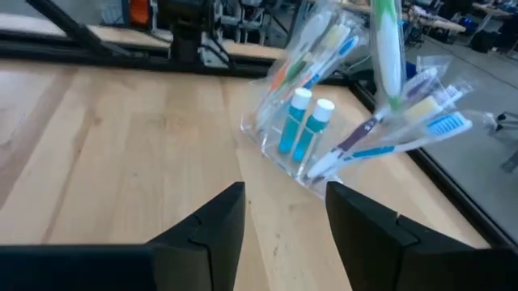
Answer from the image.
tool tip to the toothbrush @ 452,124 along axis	11.5 cm
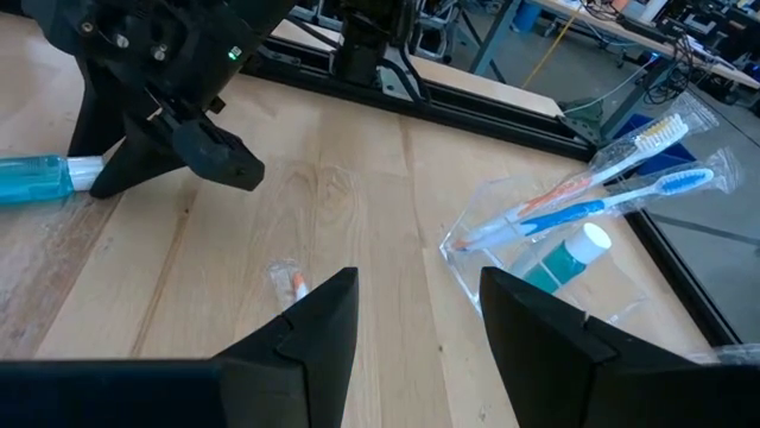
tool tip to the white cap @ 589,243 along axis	14.4 cm
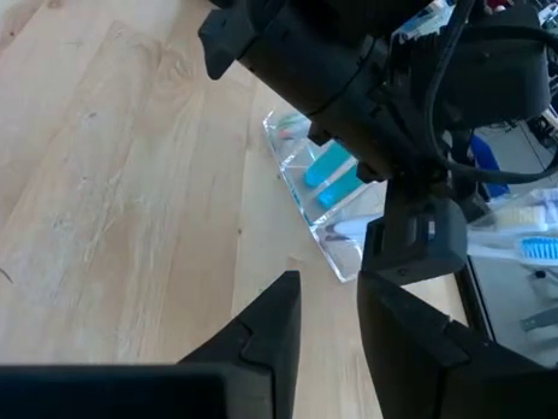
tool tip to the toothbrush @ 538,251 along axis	11.6 cm
